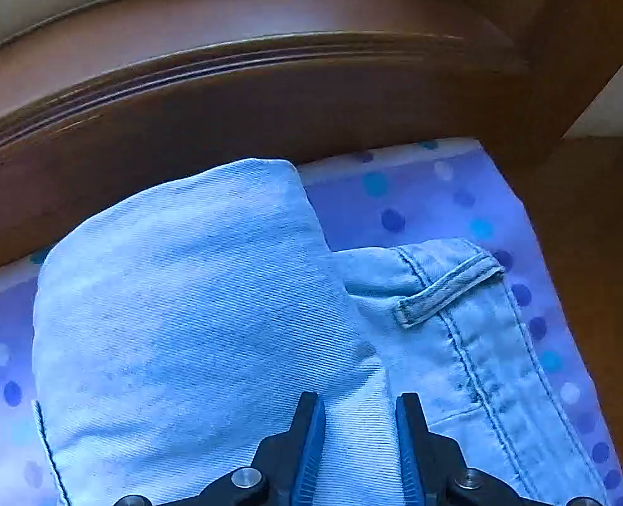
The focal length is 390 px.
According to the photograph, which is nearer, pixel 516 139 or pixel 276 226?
pixel 276 226

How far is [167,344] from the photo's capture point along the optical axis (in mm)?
116

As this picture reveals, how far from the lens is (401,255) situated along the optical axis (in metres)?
0.162

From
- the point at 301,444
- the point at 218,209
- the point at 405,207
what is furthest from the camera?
the point at 405,207

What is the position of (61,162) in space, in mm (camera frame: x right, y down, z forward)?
(-112, -43, 144)

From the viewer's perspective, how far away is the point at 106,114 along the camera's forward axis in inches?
5.44

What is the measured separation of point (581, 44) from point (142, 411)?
0.305 m

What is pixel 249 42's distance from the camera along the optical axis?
0.147 metres

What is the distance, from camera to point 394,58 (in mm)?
170

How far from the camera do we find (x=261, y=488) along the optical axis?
0.230 feet

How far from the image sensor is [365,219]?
0.614 ft

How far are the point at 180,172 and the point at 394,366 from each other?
0.439ft

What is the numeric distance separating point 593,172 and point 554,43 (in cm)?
17.5

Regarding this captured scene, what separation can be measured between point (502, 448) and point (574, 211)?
0.734ft

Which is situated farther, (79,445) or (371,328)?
(371,328)

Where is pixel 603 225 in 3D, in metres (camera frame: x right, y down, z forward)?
(0.245, -0.033, 0.261)

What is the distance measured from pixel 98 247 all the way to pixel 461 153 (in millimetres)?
200

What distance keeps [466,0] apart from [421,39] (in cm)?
8.2

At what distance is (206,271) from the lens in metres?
0.125

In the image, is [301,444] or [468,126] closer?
[301,444]

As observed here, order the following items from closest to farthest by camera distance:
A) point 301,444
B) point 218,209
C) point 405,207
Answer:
point 301,444, point 218,209, point 405,207

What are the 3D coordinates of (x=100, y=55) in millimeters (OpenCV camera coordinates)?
(-93, -88, 135)

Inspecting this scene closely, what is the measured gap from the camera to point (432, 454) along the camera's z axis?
0.080m
